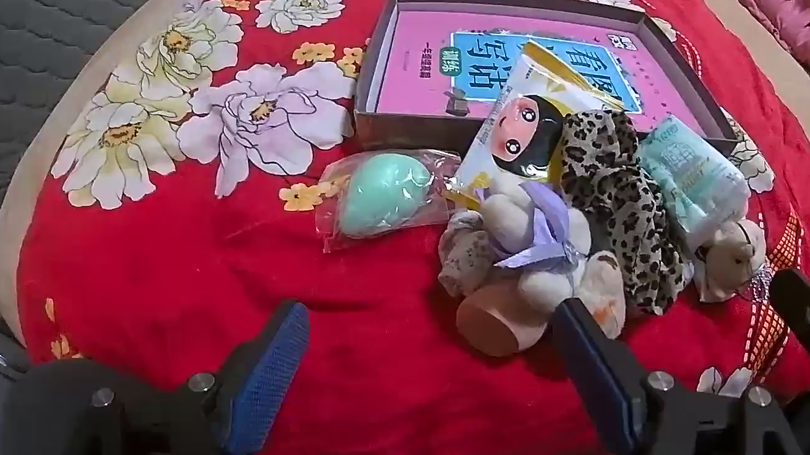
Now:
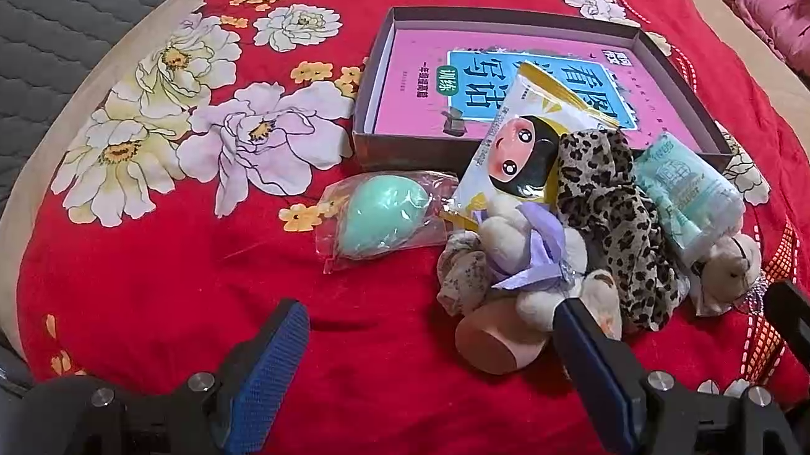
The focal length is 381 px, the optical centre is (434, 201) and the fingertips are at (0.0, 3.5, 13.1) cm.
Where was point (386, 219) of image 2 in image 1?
[387, 198]
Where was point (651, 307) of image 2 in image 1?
[655, 291]
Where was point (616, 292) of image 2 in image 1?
[619, 274]
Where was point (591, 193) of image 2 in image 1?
[595, 173]
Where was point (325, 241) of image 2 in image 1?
[325, 219]
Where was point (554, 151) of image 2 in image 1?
[558, 131]
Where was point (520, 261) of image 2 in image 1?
[523, 240]
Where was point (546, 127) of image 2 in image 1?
[549, 106]
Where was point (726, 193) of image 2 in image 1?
[732, 176]
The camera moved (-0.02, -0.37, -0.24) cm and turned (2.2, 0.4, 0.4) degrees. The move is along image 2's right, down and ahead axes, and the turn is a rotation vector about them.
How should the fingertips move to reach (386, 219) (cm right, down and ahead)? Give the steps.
Match in image 1: (387, 198)
Lens distortion: small
With the camera's turn undone = (387, 198) rotated by (-2.2, -0.4, -0.4) degrees = (384, 213)
Parallax in y = 213 - 219 = -6 px, too small to triangulate
Depth by eye ≈ 20.4 cm
Right of the camera = (x - centre x) × depth / focal length = (386 - 434) × 20.4 / 381 = -2.6 cm
Down from the camera = (y - centre y) × depth / focal length = (219 - 201) × 20.4 / 381 = 1.0 cm
Offset = (right, down, depth) - fingertips = (-2.6, 1.0, 20.4) - (0.0, 3.5, 13.1) = (-2.6, -2.5, 7.3) cm
Between the fingers? no
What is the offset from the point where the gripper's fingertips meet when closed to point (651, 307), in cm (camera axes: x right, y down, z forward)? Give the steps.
Match in image 1: (655, 291)
Lens distortion: too large to triangulate
Depth by eye ≈ 16.9 cm
Right of the camera ≈ 11.3 cm
Down from the camera ≈ 5.5 cm
Offset = (right, down, depth) - fingertips = (11.3, 5.5, 16.9) - (0.0, 3.5, 13.1) = (11.3, 2.0, 3.8) cm
Between the fingers? no
